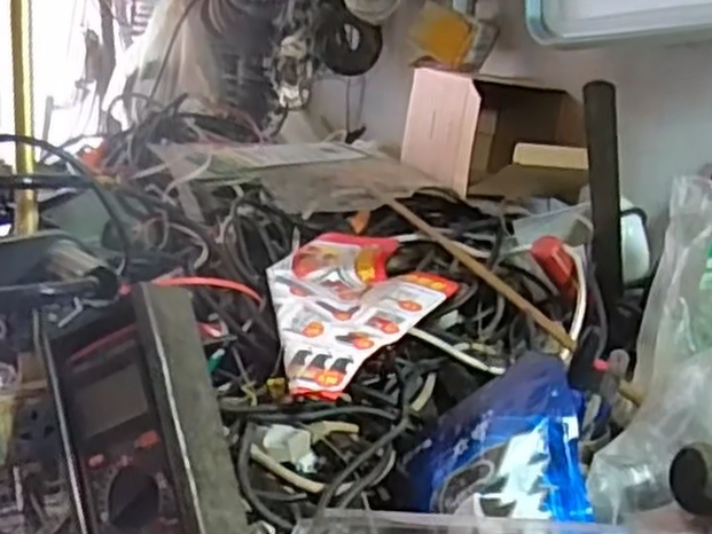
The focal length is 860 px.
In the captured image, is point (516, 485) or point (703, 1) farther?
point (703, 1)

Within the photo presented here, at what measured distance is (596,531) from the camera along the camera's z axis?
533mm

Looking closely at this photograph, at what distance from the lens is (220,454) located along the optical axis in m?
0.560

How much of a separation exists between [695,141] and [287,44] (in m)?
0.759

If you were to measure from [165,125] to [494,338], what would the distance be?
0.560 metres

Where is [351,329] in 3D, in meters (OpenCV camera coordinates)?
(-0.004, 0.055, 0.758)

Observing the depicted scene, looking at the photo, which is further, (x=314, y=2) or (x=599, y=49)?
(x=314, y=2)

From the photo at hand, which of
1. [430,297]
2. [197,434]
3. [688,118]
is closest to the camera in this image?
[197,434]

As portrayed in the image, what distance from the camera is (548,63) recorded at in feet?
3.726

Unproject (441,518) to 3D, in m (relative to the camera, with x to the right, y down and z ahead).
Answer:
(0.059, 0.172, 0.587)

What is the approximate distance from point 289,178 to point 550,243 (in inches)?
14.78

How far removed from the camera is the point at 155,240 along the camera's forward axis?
3.071 feet

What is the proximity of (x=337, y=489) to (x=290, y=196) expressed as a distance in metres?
0.483

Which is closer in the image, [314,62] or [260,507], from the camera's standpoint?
[260,507]

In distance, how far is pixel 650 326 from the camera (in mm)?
774

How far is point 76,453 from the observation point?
1.934 feet

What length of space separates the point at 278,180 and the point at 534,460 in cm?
57.5

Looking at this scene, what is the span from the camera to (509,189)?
1.003 meters

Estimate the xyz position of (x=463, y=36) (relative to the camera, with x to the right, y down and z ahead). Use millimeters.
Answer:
(144, -308, 1146)

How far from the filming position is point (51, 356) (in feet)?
2.005

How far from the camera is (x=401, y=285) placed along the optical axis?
0.898 meters

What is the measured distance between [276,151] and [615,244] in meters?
0.484

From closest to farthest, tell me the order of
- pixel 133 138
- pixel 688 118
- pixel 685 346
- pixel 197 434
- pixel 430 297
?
pixel 197 434 < pixel 685 346 < pixel 430 297 < pixel 688 118 < pixel 133 138
